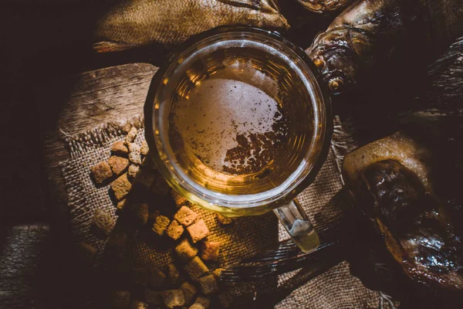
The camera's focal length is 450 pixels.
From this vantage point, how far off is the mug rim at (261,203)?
0.233 m
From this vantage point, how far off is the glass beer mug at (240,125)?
0.239 m
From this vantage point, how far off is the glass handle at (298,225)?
0.234 m
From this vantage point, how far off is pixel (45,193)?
0.304 m
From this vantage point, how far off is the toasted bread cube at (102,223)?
0.293 m
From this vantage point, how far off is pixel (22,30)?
0.310 m
